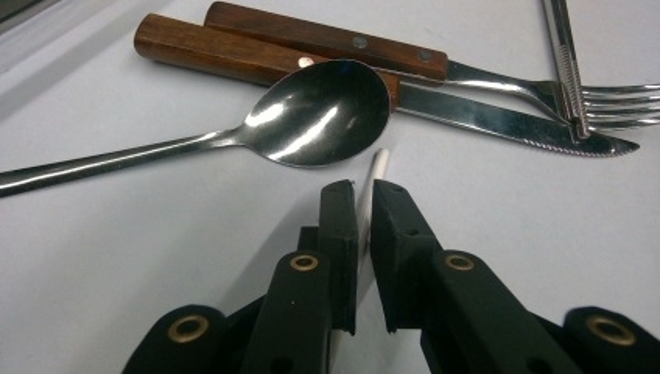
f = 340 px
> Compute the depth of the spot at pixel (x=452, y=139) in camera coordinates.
132 millimeters
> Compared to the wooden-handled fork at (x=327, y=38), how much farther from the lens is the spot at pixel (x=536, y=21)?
36 millimeters
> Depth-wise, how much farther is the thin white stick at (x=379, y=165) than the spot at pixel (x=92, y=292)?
28 millimeters
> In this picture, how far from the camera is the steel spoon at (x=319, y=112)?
115 millimeters
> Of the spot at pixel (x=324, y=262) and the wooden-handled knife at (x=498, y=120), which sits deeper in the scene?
the wooden-handled knife at (x=498, y=120)
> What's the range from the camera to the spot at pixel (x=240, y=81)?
130 millimeters
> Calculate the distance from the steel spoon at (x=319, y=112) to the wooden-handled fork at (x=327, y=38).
37 millimeters
